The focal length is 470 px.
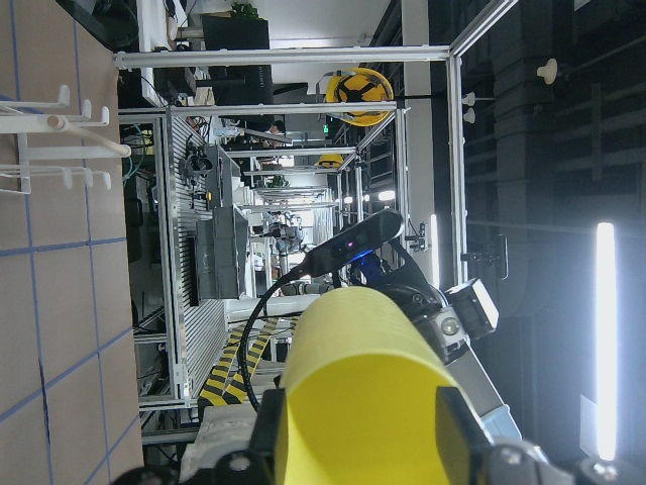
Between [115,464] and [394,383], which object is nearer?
[394,383]

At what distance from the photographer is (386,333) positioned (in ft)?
0.646

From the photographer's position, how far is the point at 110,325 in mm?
1044

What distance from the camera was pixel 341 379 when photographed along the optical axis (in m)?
0.181

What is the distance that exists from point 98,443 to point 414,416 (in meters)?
0.985

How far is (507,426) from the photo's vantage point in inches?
16.61

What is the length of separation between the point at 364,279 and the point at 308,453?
24.1cm

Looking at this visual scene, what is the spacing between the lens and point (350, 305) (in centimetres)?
23.3

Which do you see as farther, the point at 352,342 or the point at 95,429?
the point at 95,429

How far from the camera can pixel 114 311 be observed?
3.518 ft

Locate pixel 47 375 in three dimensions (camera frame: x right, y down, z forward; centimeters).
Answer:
(-48.3, 23.1, 80.4)

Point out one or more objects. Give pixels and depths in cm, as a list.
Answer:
- cup (363, 393): 18.5 cm

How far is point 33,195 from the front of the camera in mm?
802

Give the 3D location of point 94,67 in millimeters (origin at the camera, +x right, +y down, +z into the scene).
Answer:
(-522, -391, 1044)

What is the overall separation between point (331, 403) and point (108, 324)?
0.992 m

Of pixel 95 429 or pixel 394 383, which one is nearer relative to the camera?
pixel 394 383

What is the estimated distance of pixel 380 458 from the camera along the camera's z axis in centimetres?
19.0

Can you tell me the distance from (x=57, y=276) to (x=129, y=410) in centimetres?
42.0
